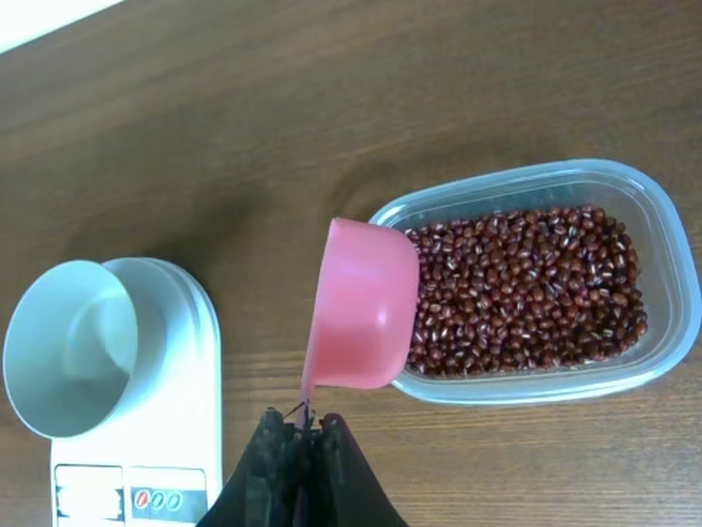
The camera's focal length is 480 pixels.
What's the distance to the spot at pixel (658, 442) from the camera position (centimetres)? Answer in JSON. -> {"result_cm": 28.6}
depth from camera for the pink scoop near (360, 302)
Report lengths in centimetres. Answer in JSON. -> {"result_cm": 10.9}
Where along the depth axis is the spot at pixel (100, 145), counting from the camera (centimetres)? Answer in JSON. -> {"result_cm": 45.6}
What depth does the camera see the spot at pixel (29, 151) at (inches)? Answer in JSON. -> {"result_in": 19.0}
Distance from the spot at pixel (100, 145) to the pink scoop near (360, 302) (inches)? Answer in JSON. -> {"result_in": 17.6}
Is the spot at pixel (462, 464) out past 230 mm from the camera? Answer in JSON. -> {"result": true}
